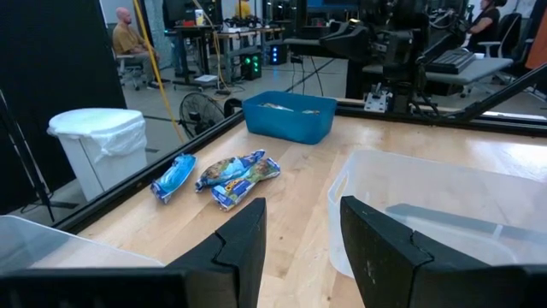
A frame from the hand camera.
The straight-line distance between the gripper tips and the tan-and-teal bars @ (240, 174) is 32.2 centimeters.
To be in line with the blue bar @ (173, 176), the fingertips should slide 16.4 centimeters to the left.
The approach-axis offset between the TCP and the blue bar @ (173, 176) is 28.0 centimeters.
